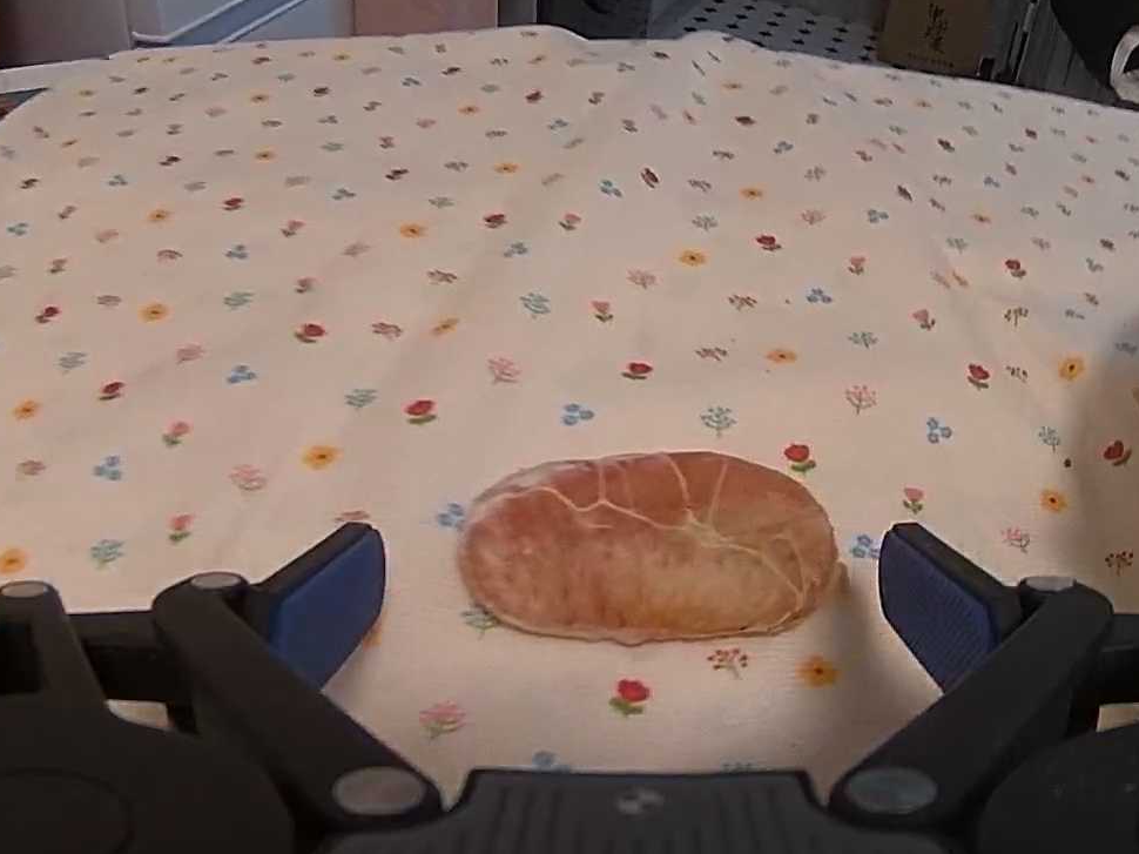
Planning a pinch grasp on the peeled citrus: how wide is it?
A) 83mm B) 55mm C) 36mm D) 125mm
C

What's the physical length of the peeled citrus?
A) 73mm B) 48mm C) 31mm
A

quick check: the peeled citrus or the floral tablecloth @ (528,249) closer to cam?
A) the floral tablecloth B) the peeled citrus
B

